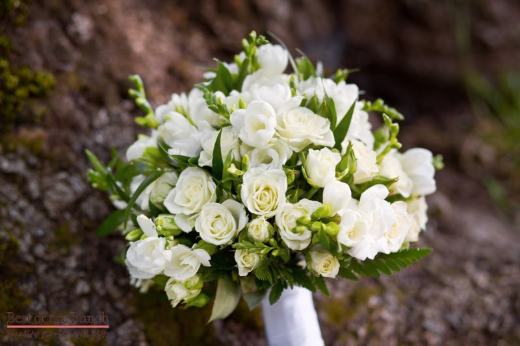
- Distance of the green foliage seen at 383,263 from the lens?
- approximately 42.8 centimetres
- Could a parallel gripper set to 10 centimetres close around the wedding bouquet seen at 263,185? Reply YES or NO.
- NO
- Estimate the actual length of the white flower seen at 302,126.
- approximately 4.5 centimetres
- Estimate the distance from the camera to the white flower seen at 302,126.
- approximately 40.9 centimetres
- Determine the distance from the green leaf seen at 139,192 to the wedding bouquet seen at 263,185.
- approximately 9.6 centimetres
